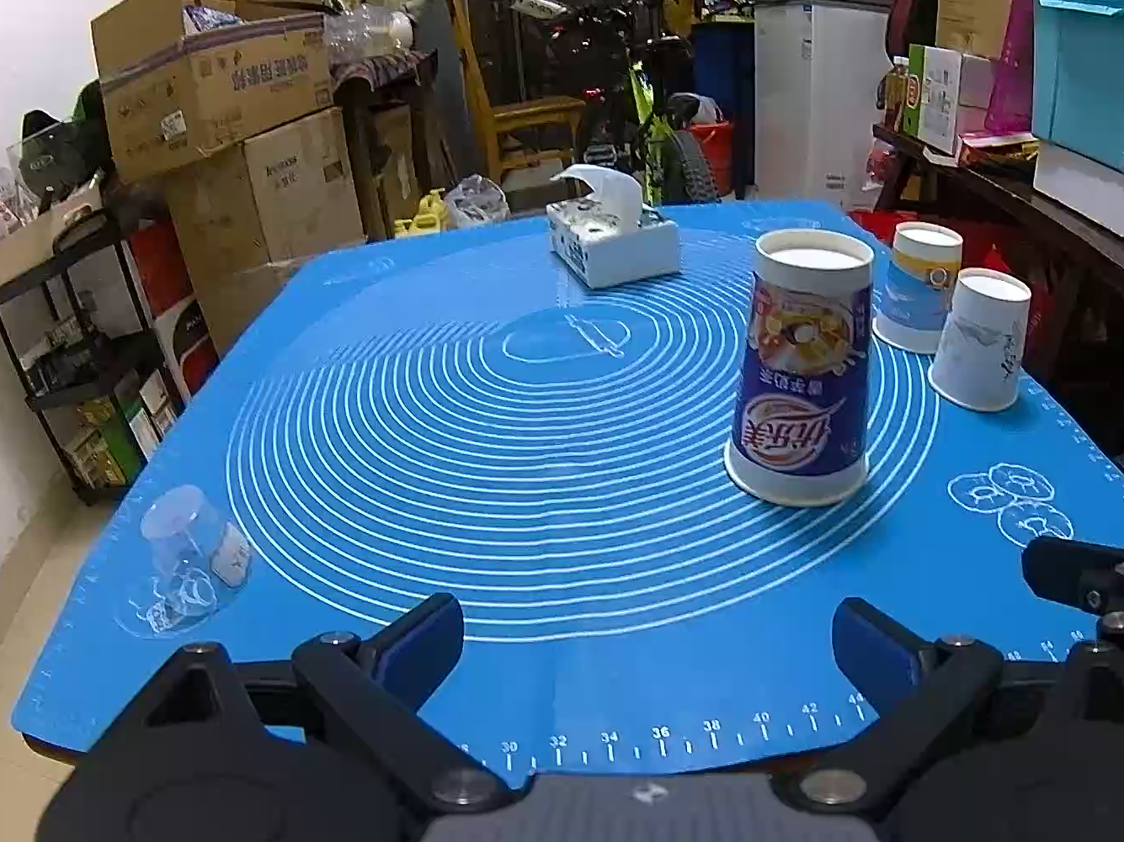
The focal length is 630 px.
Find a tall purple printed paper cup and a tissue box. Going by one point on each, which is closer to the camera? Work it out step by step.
Tall purple printed paper cup: pixel (798, 437), depth ≈ 29.7 cm
Tissue box: pixel (606, 255), depth ≈ 52.6 cm
Compare the depths: 29.7 < 52.6
Answer: tall purple printed paper cup
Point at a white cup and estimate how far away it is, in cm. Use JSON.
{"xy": [976, 368], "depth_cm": 36.6}
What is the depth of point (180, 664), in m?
0.073
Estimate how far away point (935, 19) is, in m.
1.046
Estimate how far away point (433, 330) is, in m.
0.502
